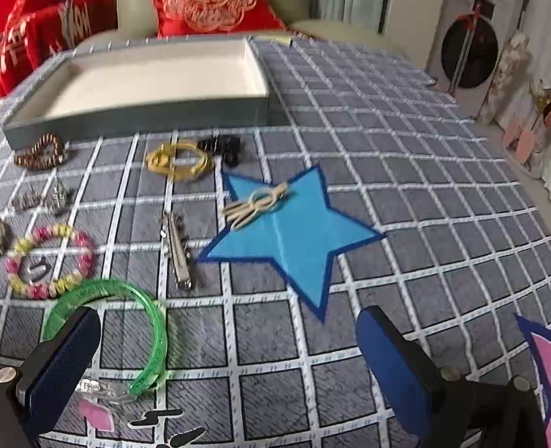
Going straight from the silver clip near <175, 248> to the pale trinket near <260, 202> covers 7 centimeters.
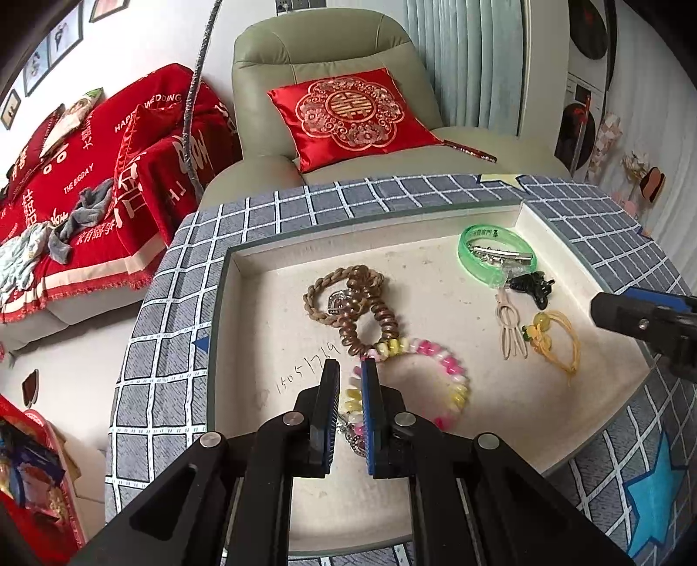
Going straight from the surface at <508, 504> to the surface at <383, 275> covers 17 centimeters.
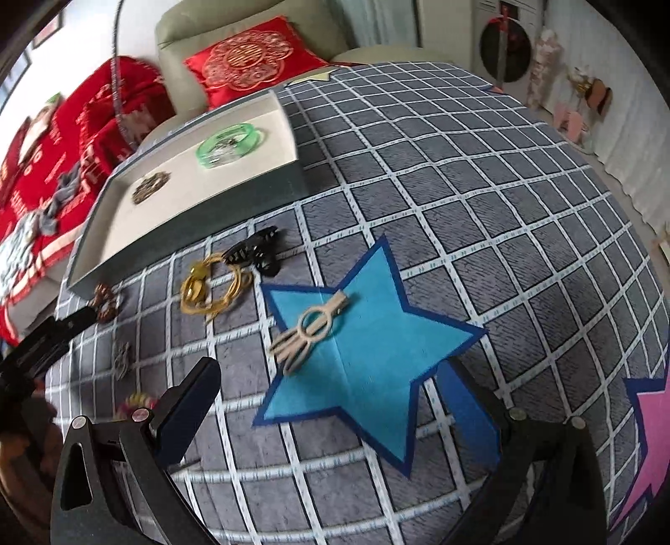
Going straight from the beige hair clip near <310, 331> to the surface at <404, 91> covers 34 centimeters.
